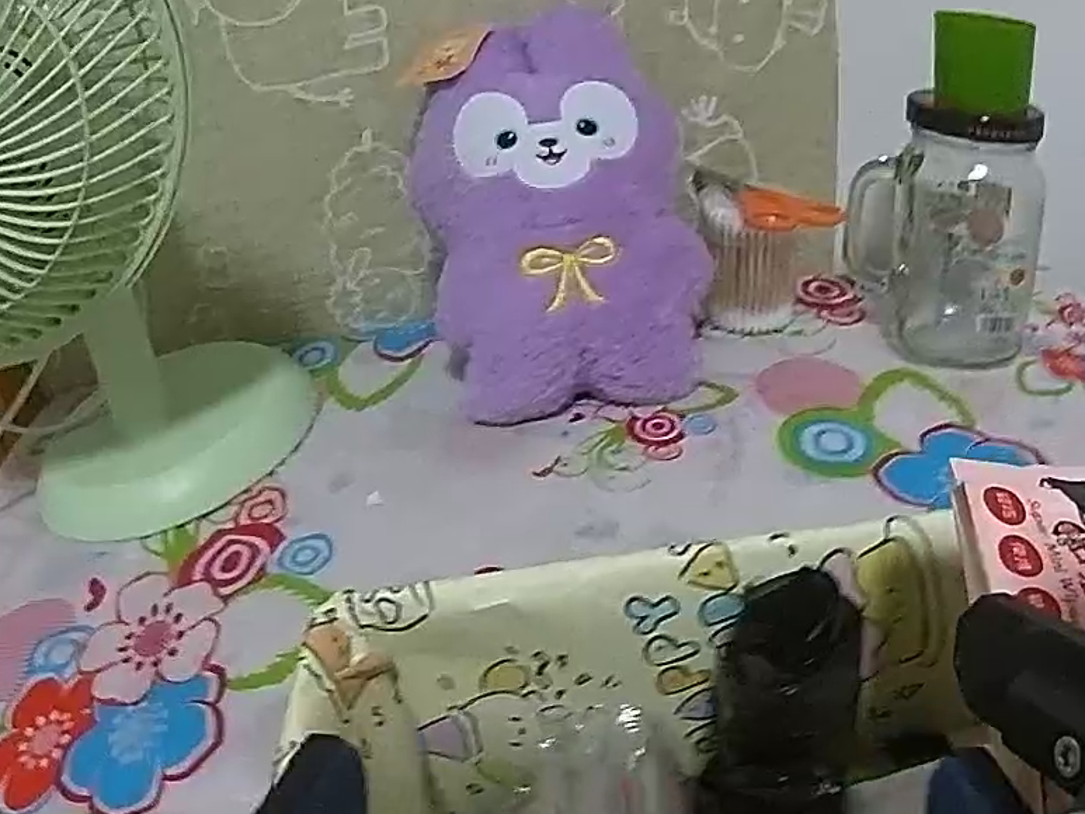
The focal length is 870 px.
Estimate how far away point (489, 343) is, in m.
0.397
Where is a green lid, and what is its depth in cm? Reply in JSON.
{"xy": [986, 52], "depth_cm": 34.4}
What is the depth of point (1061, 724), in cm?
9.4
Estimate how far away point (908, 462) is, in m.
0.374
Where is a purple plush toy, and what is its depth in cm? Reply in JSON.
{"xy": [573, 287], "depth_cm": 38.7}
